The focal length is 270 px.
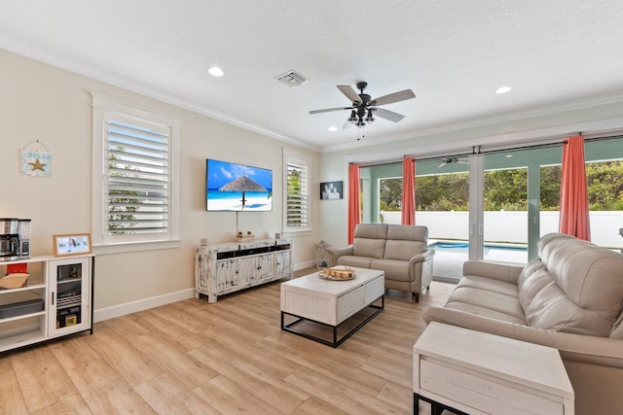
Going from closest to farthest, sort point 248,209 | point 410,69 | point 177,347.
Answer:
point 177,347 < point 410,69 < point 248,209

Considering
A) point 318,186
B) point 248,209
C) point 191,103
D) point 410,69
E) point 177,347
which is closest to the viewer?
point 177,347

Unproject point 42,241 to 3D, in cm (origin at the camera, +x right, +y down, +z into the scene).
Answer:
(-265, 33, 265)

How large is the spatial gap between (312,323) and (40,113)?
352 cm

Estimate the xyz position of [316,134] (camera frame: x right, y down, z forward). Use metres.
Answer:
(0.11, -1.44, 5.30)

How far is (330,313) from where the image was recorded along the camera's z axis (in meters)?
2.49

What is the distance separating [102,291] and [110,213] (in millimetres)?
878

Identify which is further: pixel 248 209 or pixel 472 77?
pixel 248 209

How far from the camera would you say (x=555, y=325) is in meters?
1.48

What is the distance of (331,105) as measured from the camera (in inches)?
151

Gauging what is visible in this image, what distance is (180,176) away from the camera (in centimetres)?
374

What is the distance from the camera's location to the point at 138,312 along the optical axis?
10.7 ft

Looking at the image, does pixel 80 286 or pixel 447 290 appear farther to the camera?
pixel 447 290

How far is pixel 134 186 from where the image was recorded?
3.28 metres

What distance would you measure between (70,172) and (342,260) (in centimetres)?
365

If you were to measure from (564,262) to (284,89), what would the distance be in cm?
319

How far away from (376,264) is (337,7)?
10.5 feet

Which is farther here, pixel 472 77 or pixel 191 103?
pixel 191 103

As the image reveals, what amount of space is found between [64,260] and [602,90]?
20.9 ft

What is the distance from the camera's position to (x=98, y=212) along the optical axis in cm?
300

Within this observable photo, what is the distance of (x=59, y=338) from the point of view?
8.44 feet

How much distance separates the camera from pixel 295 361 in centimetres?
223

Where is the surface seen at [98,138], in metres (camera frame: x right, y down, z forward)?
(-2.38, -0.77, 3.01)
